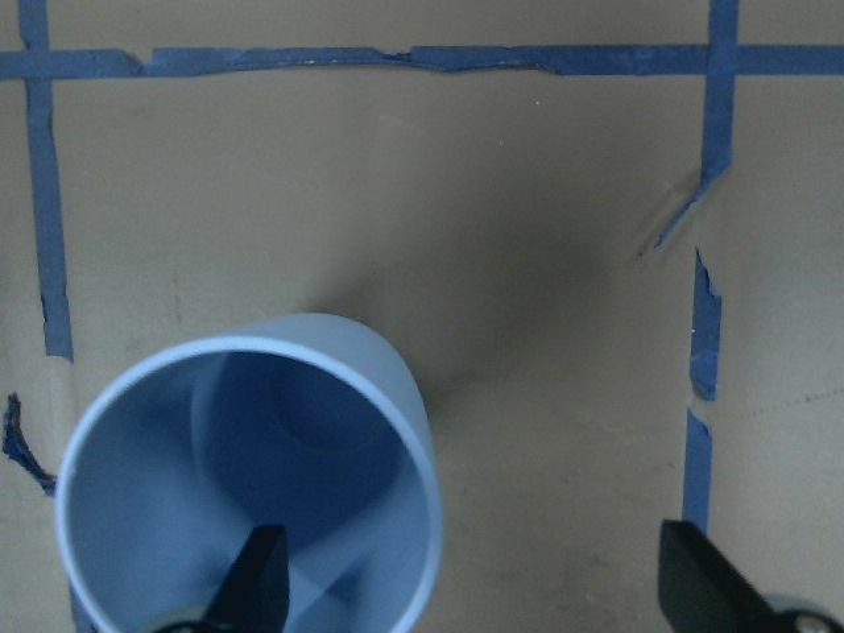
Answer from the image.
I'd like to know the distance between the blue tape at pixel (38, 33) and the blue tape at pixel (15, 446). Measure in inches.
roughly 5.9 in

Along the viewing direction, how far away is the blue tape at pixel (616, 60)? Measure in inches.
roughly 8.1 in

